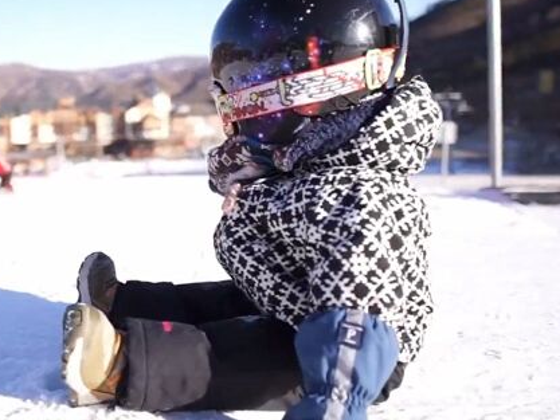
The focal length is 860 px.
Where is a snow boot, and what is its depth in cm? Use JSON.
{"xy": [90, 356], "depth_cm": 97.8}
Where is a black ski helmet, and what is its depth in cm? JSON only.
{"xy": [302, 51], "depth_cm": 110.9}
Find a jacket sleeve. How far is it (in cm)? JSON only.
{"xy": [360, 247], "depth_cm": 94.8}
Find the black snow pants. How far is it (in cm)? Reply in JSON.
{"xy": [203, 348], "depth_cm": 104.1}
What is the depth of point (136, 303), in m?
1.228
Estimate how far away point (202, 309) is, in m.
1.276
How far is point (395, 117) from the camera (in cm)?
102.2
